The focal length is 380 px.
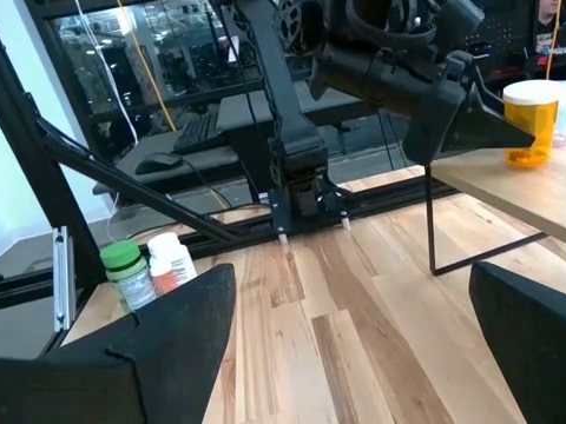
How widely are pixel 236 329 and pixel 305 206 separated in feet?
0.811

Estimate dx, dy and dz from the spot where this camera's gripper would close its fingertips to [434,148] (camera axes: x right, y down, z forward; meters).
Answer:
(0.111, -0.074, 0.215)

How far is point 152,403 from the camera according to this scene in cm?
6.7

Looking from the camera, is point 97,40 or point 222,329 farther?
point 97,40

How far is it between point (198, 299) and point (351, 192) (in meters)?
0.624

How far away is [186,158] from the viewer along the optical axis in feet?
3.361

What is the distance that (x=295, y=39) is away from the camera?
0.390 meters

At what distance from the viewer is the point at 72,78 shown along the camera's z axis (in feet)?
11.065

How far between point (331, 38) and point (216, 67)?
3324 mm

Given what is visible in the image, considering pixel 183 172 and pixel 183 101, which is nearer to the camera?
pixel 183 172

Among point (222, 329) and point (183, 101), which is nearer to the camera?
point (222, 329)

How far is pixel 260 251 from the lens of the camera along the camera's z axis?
612mm

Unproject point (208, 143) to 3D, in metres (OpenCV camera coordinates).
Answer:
(-0.200, -0.188, 1.069)

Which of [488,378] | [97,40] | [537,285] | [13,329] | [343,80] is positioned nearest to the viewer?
[537,285]

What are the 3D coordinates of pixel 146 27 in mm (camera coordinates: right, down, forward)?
(-1122, -1537, 3297)

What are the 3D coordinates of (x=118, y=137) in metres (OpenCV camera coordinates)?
(-1.463, -0.674, 3.594)

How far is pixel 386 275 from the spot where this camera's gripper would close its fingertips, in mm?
389

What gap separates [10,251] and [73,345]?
3.770 metres

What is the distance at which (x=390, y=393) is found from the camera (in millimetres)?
320

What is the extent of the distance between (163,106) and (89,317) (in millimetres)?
3186

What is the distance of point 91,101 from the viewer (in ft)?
11.438

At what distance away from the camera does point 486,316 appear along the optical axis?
9.2 cm

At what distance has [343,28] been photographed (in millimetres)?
348

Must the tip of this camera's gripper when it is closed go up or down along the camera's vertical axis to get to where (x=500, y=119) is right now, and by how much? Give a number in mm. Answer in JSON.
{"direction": "up", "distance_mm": 98}

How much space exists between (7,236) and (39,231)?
0.203m

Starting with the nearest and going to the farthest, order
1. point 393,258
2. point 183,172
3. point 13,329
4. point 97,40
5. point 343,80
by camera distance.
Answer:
point 343,80, point 393,258, point 13,329, point 183,172, point 97,40

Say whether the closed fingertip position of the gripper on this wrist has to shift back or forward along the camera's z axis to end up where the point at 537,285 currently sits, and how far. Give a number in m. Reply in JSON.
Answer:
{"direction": "back", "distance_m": 0.026}
